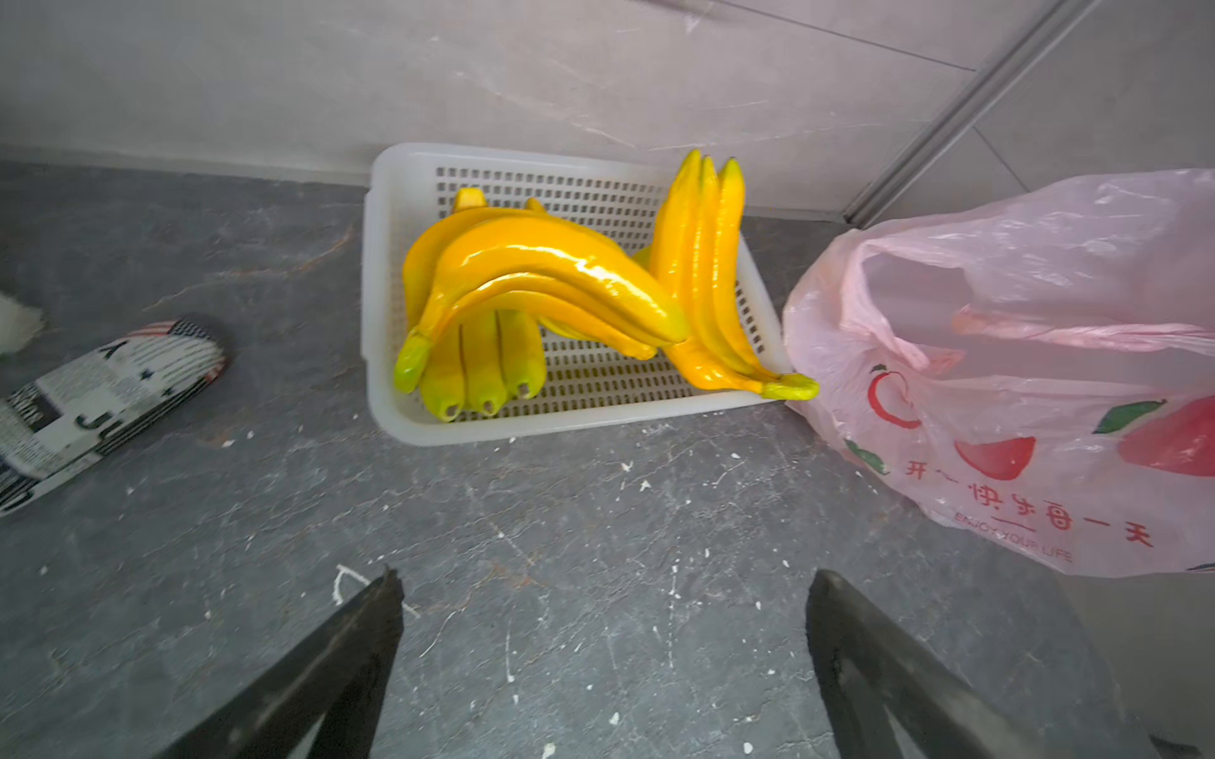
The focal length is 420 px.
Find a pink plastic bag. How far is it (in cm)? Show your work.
Position in the image: (1026, 394)
Edge pixels: (998, 202), (998, 544)
Size in pixels = 544 - 202 = 342 px
Physical size: about 24.1 cm
Distance from the camera = focal length * physical size / size in pixels = 420 * 24.1 / 342 = 29.6 cm
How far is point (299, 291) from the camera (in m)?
0.400
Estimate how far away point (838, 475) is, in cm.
48.2
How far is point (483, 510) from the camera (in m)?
0.360
